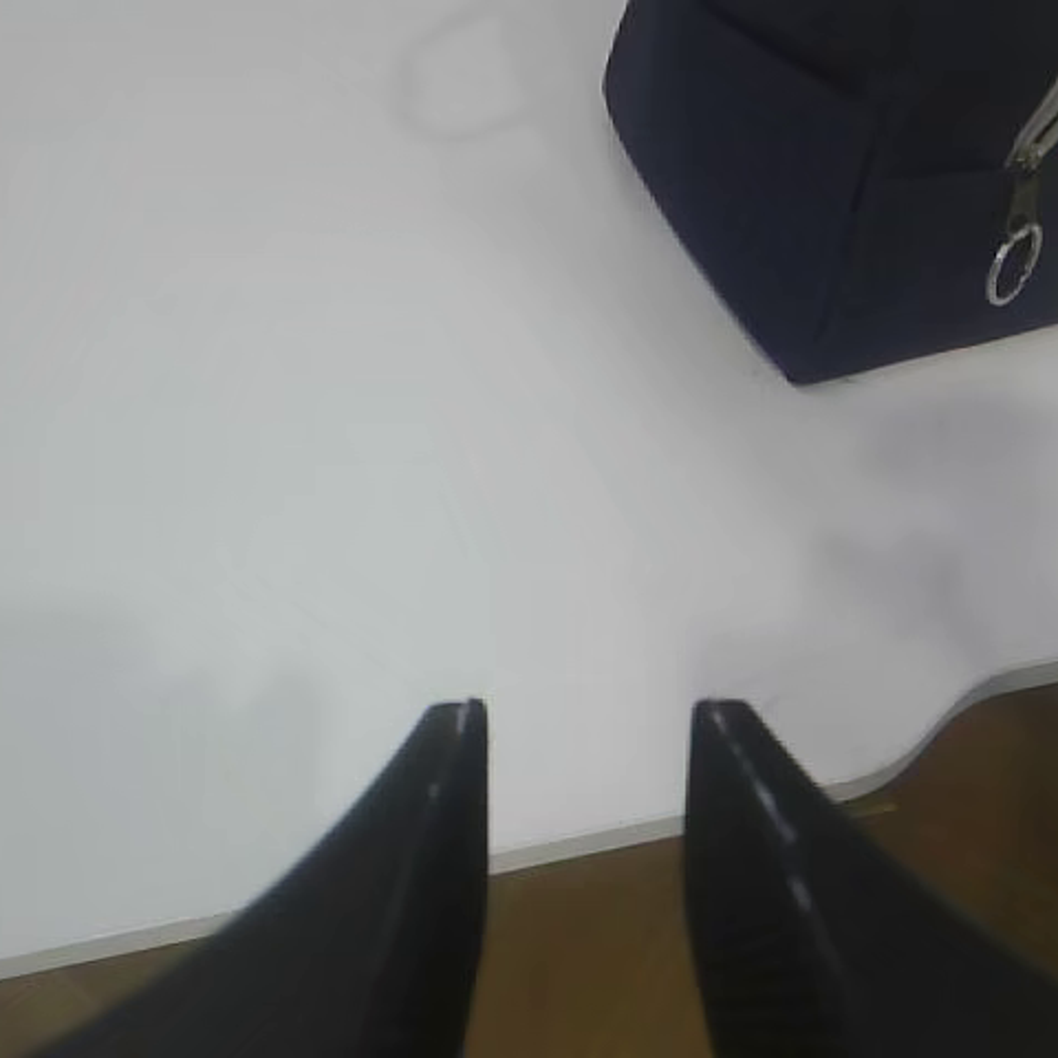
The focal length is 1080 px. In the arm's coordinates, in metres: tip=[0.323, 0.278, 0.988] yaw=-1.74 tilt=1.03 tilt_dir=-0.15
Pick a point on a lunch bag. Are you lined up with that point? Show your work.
Lunch bag: pixel (871, 170)
Going straight down, the gripper lands: below the image
Error right in the image: about 0.096 m
Error up in the image: about 0.269 m
Image right, in the arm's axes = (cos(yaw), sin(yaw)) = (cos(-1.74), sin(-1.74)) = (-0.168, -0.986)
Image up, in the arm's axes = (-sin(yaw), cos(yaw)) = (0.986, -0.168)
Move = error right * image right + error up * image up = 0.096 * (-0.168, -0.986) + 0.269 * (0.986, -0.168) = (0.249, -0.140) m
Target = tip + move = (0.323, 0.278) + (0.249, -0.140) = (0.572, 0.138) m
Length of the move = sqrt(0.249^2 + (-0.140)^2) = 0.286 m
Lined up (within 0.02 m)? 0.286 >= 0.02, so no
